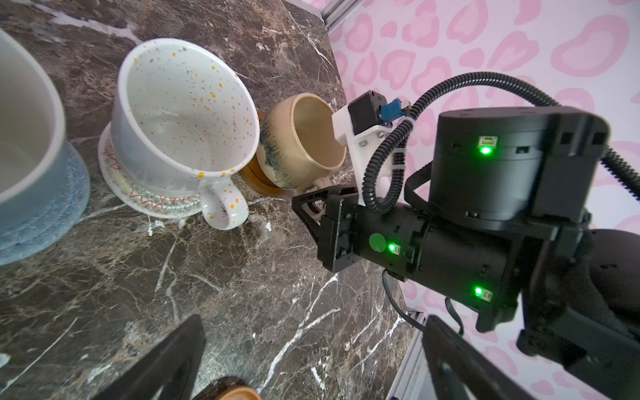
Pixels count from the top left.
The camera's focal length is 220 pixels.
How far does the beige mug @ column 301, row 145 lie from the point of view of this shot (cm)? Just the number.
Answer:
22.0
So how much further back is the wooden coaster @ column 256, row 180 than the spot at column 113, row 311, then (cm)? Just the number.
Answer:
10.3
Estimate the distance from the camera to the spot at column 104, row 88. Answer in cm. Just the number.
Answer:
20.0
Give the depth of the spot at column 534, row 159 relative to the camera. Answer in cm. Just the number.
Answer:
11.0
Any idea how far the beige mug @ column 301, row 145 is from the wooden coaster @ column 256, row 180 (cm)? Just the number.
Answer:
9.0
